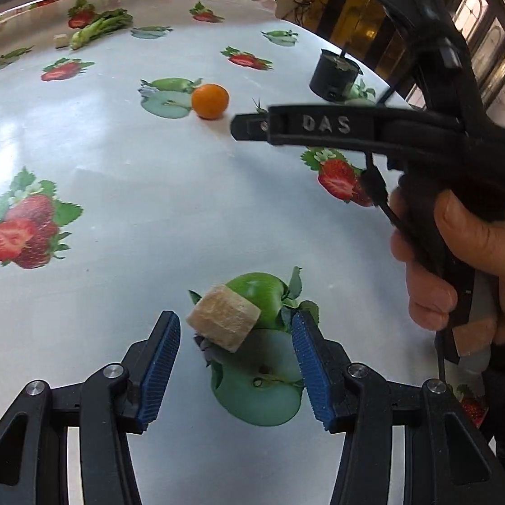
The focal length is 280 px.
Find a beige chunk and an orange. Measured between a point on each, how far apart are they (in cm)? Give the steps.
Beige chunk: pixel (222, 317), depth ≈ 13.0 cm
Orange: pixel (210, 99), depth ≈ 22.8 cm
Offset across the image ≈ 16.8 cm
Depth offset = 22.8 − 13.0 = 9.8 cm
Distance = √(offset across the image² + depth offset²) = √(16.8² + 9.8²) = 19.4 cm
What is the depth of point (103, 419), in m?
0.056
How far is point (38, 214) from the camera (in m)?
0.160
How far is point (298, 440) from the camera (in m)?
0.125
